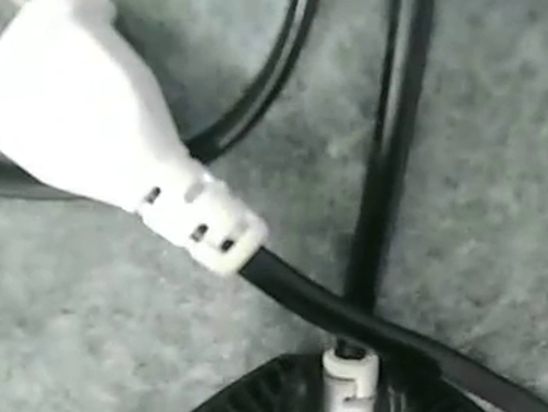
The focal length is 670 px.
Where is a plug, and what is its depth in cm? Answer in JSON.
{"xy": [63, 96], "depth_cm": 7.9}
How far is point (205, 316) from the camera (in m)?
0.112
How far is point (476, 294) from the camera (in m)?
0.110
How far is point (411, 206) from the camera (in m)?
0.102
